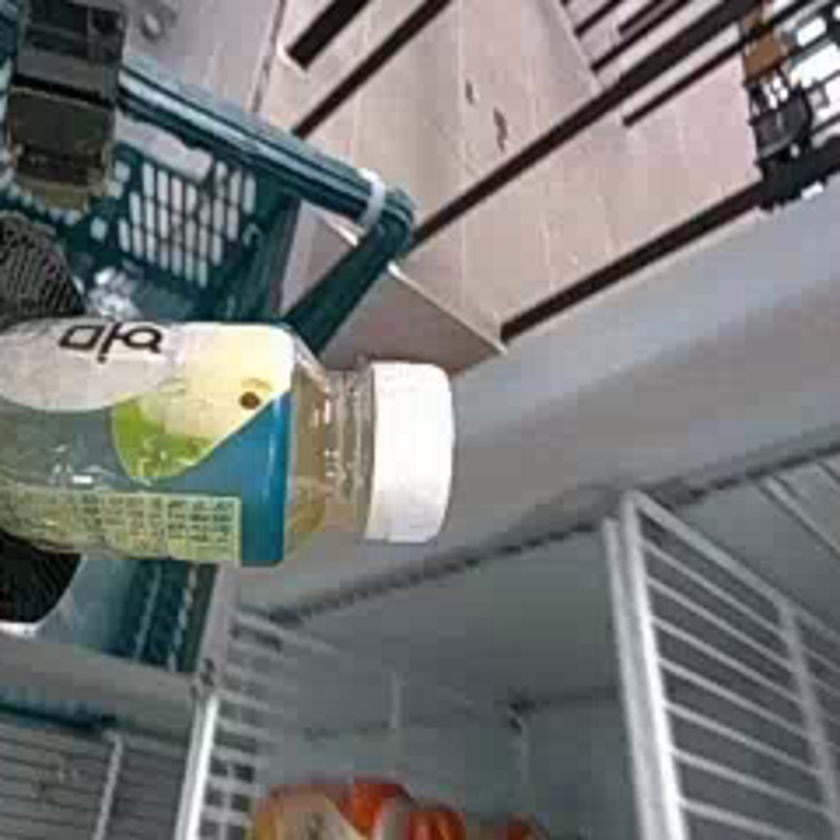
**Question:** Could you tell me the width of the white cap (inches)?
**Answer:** Roughly 0.6 inches

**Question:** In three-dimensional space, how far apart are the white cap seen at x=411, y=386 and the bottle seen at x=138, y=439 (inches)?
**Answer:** Roughly 2.3 inches

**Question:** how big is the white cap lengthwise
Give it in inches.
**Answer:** Roughly 1.5 inches

